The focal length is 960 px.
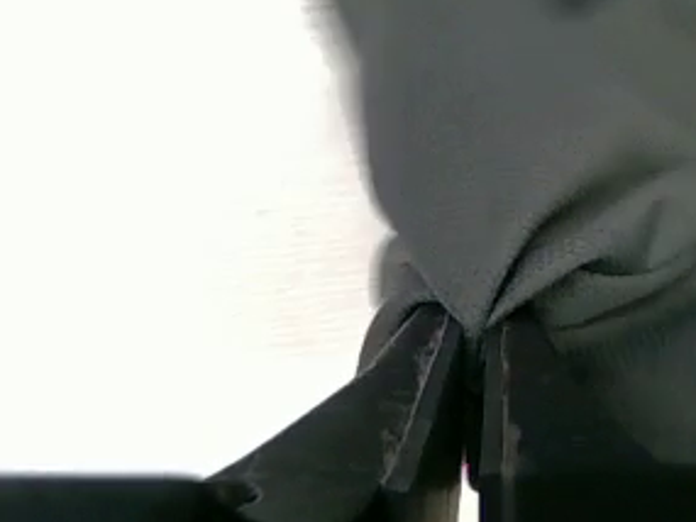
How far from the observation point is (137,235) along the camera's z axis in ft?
1.050

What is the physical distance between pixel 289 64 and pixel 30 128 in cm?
8.3

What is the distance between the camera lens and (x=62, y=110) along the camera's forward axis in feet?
1.039

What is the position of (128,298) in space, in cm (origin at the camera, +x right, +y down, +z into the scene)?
(-6.9, 1.2, 32.2)

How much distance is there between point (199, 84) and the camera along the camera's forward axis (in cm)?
31.5

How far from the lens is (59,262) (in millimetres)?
321

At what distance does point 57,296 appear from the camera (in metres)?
0.322

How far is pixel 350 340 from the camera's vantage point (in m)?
0.323

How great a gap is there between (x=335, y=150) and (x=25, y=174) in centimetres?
9.7

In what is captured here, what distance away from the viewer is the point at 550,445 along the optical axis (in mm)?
85

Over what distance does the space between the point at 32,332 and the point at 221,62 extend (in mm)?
105

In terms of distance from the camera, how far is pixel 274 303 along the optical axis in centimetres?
32.2

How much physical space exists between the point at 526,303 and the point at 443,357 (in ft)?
0.123

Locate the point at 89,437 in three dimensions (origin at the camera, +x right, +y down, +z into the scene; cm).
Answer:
(-8.1, 5.6, 32.6)

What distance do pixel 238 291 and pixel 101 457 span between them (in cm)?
6.9

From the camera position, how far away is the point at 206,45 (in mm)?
314

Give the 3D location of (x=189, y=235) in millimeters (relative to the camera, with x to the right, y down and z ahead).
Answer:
(-50, -9, 320)

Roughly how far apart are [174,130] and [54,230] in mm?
49
